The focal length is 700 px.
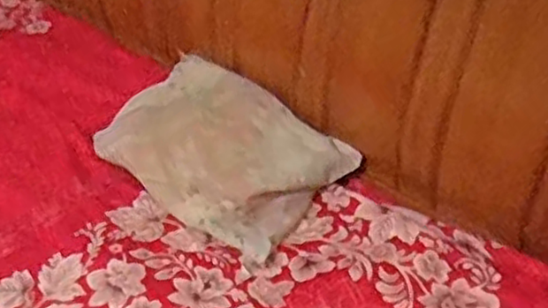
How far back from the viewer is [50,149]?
1059mm

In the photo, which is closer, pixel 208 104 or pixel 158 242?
pixel 158 242

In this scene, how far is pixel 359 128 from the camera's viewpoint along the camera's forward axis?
0.971m

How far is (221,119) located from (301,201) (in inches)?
6.79

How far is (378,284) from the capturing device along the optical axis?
0.846 metres

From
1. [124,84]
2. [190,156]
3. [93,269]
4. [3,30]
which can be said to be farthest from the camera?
[3,30]

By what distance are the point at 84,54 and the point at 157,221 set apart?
47.2 centimetres

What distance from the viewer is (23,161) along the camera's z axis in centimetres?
104.3

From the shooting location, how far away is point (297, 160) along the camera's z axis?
0.970 meters

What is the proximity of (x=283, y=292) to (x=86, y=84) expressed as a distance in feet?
1.921

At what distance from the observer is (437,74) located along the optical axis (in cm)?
86.5

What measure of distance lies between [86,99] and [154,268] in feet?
1.427

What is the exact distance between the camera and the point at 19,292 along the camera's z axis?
851 mm

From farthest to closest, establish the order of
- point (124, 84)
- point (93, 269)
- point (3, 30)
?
1. point (3, 30)
2. point (124, 84)
3. point (93, 269)

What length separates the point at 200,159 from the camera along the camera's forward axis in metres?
0.971

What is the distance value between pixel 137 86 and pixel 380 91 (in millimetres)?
462

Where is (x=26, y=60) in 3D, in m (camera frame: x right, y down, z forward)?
(-0.453, -0.171, 1.281)

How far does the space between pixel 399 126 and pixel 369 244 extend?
0.524 ft

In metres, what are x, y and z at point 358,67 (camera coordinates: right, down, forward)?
(0.110, -0.113, 0.922)

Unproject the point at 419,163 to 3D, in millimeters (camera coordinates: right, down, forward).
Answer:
(192, 13, 931)

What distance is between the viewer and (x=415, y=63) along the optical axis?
34.43 inches

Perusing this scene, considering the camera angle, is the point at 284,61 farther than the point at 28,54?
No

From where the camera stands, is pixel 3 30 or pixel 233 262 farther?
pixel 3 30
